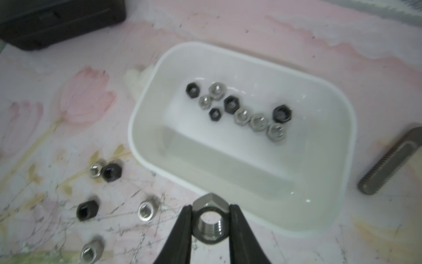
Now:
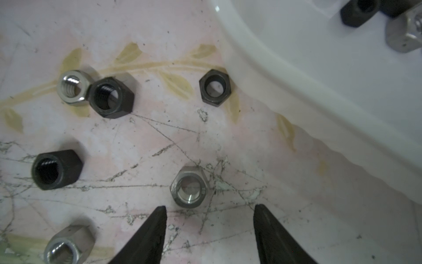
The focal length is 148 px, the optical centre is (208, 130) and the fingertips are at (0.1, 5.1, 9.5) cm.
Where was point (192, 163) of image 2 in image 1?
[149, 198]
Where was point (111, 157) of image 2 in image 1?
[112, 201]
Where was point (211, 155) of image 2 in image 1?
[158, 192]
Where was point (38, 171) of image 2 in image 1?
[79, 213]
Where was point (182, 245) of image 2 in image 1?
[147, 244]
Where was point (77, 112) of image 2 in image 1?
[96, 181]
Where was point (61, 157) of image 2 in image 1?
[89, 204]
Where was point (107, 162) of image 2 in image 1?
[109, 204]
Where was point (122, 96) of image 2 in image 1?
[115, 171]
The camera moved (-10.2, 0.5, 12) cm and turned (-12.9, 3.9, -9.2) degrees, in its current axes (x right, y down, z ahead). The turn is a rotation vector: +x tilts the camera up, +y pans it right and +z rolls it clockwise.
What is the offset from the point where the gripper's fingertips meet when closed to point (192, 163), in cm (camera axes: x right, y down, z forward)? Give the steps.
Match in image 1: (149, 198)
Lens distortion: small
Corrected for the turn = (149, 198) rotated by (12.9, -3.9, 9.2) degrees = (134, 152)
Parallax in x = 134 - 192 = -58 px
Pixels from centre = 134 - 208 = -74 px
Depth = (focal length * move right - pixels from centre * move ahead) / parallax = (148 * (-10.2) - (-74) * 12) / (-58) = (-1509.6 - (-888)) / (-58) = -621.6 / (-58) = 10.7 cm
Right of the camera = (x - centre x) * depth / focal length = (192 - 208) * 10.7 / 148 = -1.2 cm
Down from the camera = (y - centre y) * depth / focal length = (163 - 130) * 10.7 / 148 = 2.4 cm
From the fingertips = (right, down, depth) - fingertips = (-1.2, 2.4, 10.7) - (0.1, 5.1, 9.5) = (-1.3, -2.7, 1.2) cm
Is that point where the fingertips would close? no
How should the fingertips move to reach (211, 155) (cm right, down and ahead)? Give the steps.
Match in image 1: (158, 192)
Lens distortion: small
Corrected for the turn = (158, 192) rotated by (12.9, -3.9, 9.2) degrees = (143, 148)
Parallax in x = 143 - 211 = -68 px
Pixels from centre = 143 - 208 = -65 px
Depth = (focal length * move right - pixels from centre * move ahead) / parallax = (148 * (-10.2) - (-65) * 12) / (-68) = (-1509.6 - (-780)) / (-68) = -729.6 / (-68) = 10.7 cm
Right of the camera = (x - centre x) * depth / focal length = (211 - 208) * 10.7 / 148 = 0.2 cm
Down from the camera = (y - centre y) * depth / focal length = (155 - 130) * 10.7 / 148 = 1.8 cm
From the fingertips = (right, down, depth) - fingertips = (0.2, 1.8, 10.7) - (0.1, 5.1, 9.5) = (0.1, -3.3, 1.2) cm
Is that point where the fingertips would close? no
